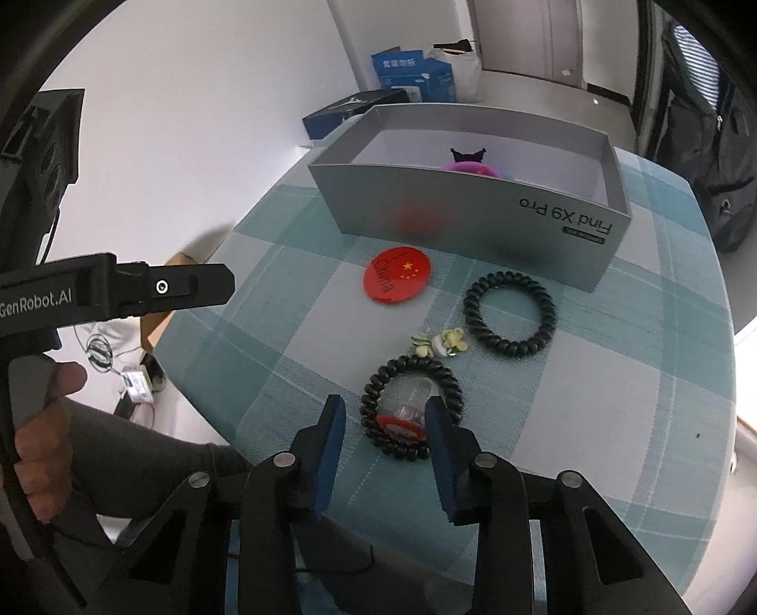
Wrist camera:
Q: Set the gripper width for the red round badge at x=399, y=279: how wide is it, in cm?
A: about 4.3 centimetres
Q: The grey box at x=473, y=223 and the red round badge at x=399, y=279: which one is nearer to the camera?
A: the grey box
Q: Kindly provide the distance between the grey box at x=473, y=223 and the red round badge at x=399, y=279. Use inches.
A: about 2.2 inches
